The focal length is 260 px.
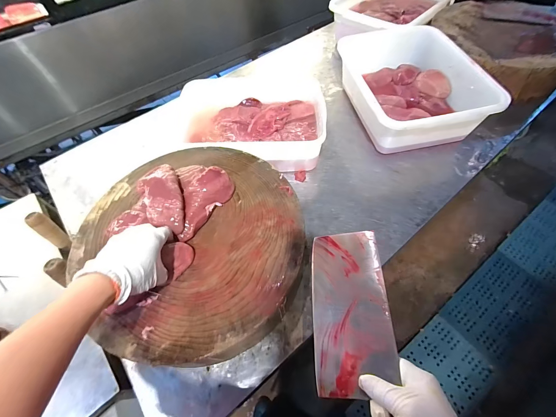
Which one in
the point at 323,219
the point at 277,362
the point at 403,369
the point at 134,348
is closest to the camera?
the point at 403,369

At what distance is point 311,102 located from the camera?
28.78 inches

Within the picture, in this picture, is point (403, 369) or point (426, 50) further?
point (426, 50)

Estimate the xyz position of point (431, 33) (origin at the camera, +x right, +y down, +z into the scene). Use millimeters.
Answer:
(404, -462, 692)

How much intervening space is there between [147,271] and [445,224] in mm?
1347

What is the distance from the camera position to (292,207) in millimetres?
481

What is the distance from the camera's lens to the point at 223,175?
19.35 inches

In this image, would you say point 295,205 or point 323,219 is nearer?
point 295,205

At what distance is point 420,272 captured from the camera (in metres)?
1.19

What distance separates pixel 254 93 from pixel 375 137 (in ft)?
1.18

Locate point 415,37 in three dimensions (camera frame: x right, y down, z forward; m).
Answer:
(0.376, -0.467, 0.718)

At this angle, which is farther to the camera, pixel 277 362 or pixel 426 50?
pixel 426 50

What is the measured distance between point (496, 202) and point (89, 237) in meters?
1.53

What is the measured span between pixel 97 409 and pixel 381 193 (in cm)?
66.1

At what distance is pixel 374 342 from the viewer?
339mm

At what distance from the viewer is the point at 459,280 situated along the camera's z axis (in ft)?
3.73

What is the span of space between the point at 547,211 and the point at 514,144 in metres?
0.39

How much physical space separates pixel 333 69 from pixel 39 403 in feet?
3.20

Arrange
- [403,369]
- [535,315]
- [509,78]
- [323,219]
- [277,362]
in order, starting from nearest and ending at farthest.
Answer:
[403,369] → [277,362] → [323,219] → [509,78] → [535,315]

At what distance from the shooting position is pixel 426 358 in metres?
1.04

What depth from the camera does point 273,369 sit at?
0.44m

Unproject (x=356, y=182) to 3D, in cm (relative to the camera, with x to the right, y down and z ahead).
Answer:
(18.9, -6.4, 63.4)

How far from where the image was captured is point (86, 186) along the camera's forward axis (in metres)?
0.69
